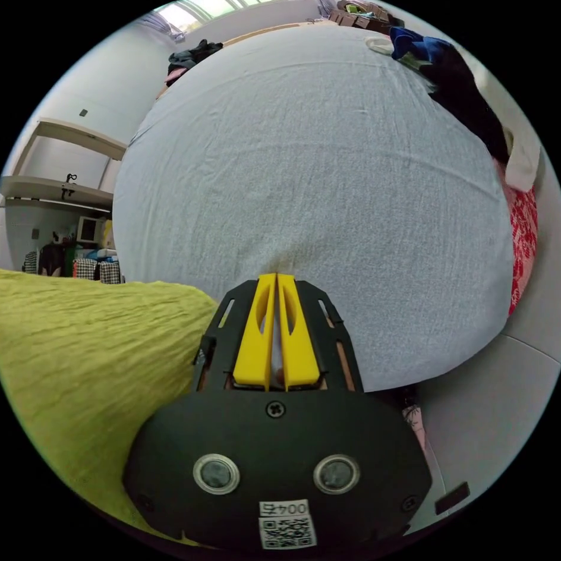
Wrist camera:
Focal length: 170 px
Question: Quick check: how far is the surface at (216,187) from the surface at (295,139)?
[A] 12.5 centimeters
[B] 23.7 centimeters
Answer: B

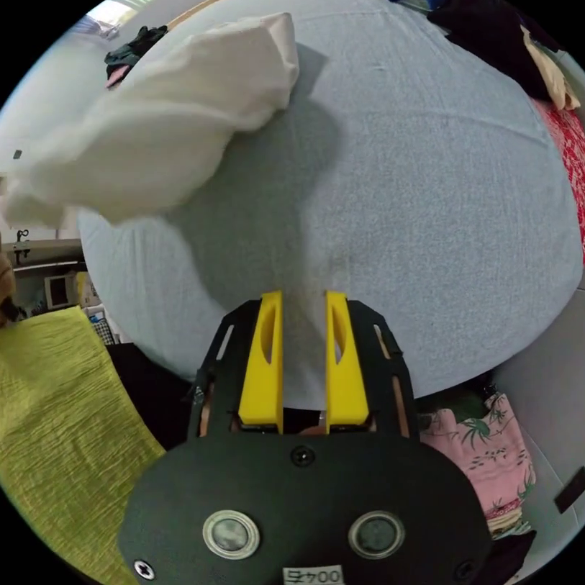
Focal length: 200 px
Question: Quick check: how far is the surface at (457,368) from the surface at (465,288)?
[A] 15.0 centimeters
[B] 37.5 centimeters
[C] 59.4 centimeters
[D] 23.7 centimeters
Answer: A

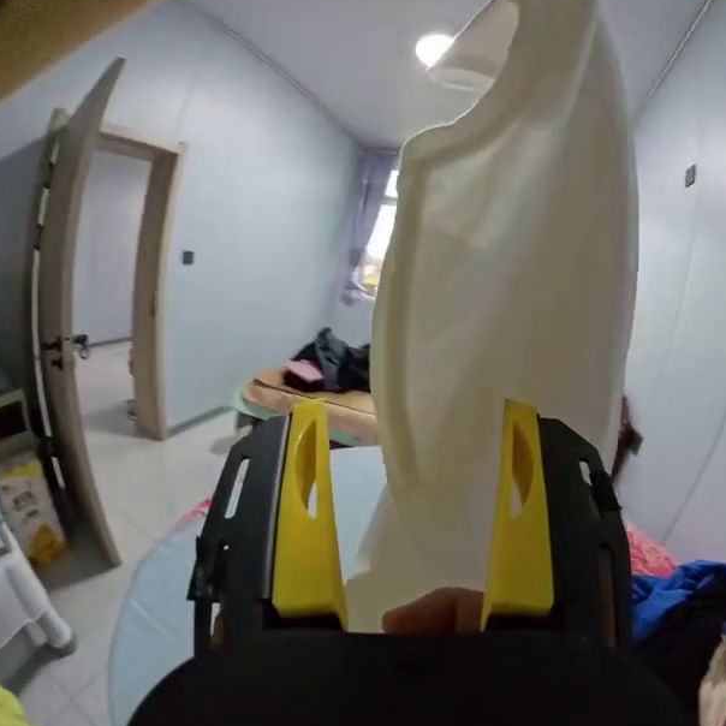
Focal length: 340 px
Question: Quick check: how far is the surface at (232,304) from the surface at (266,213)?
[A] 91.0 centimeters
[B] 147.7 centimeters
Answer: B

